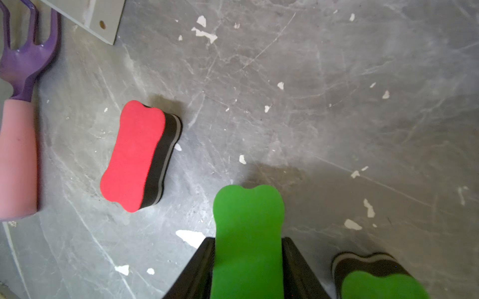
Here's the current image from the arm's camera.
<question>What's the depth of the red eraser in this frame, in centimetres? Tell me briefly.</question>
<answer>11.7 cm from the camera.</answer>
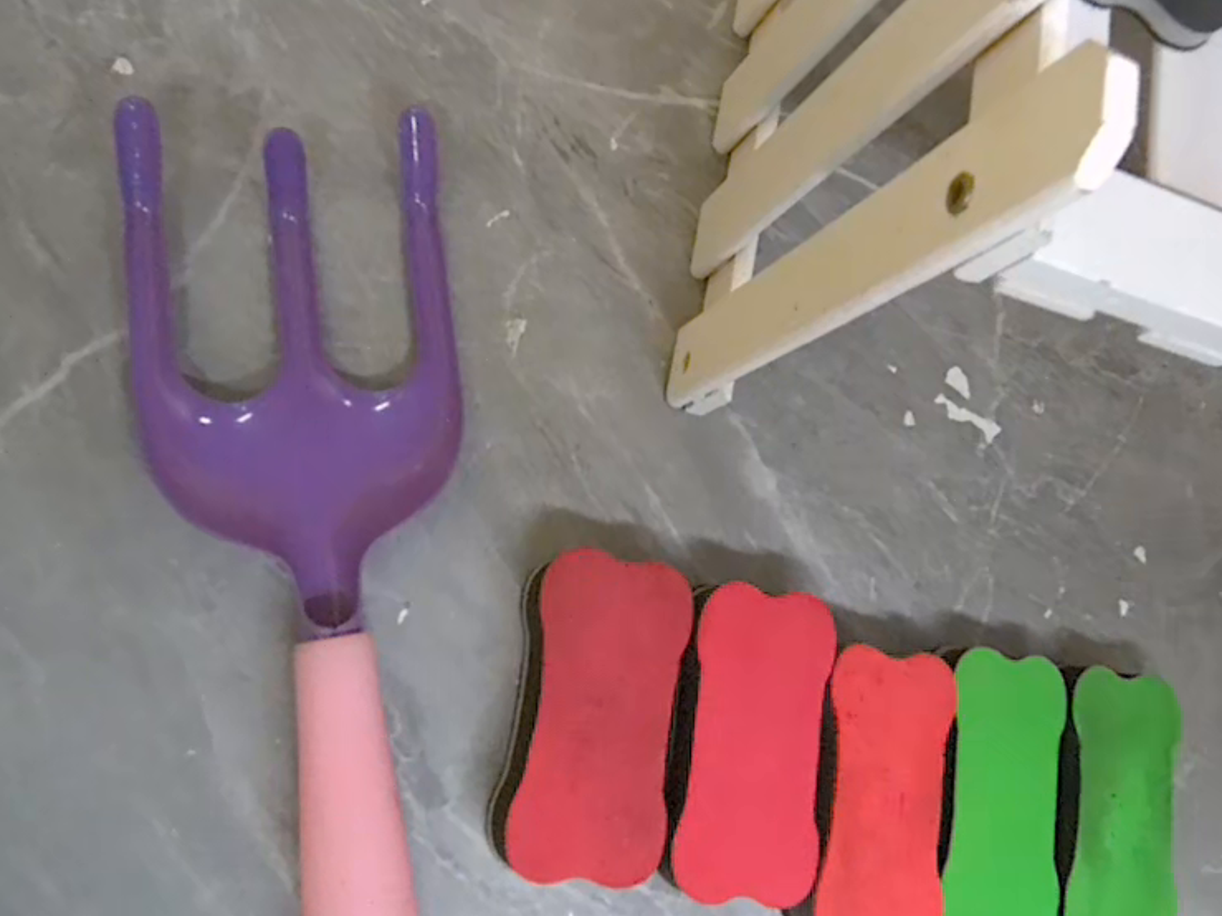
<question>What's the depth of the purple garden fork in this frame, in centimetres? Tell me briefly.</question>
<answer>25.6 cm from the camera.</answer>
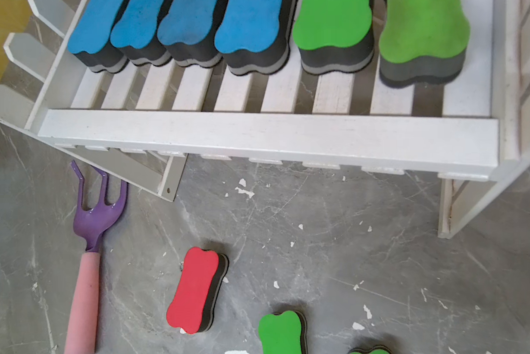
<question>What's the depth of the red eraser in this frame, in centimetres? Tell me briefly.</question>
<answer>26.8 cm from the camera.</answer>
